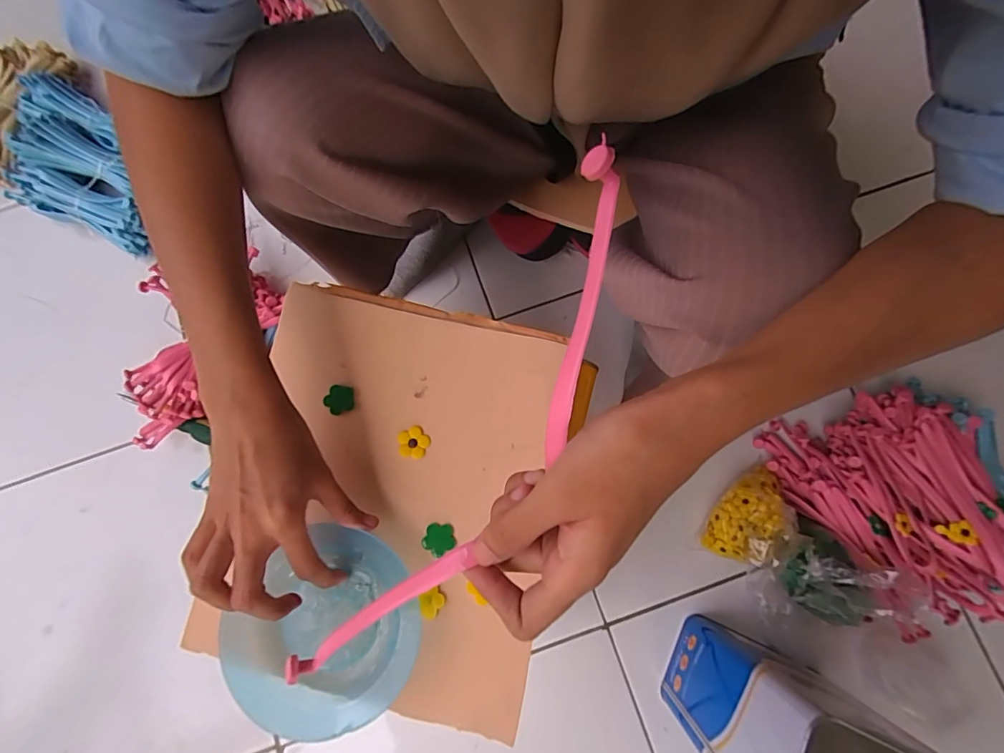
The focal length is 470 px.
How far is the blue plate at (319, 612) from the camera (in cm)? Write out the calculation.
Edge pixels: (319, 523), (319, 742)
True size ~ 15.0 cm
Apparent size = 742 - 523 = 219 px
Depth = focal length * true size / apparent size = 470 * 15.0 / 219 = 32.2 cm
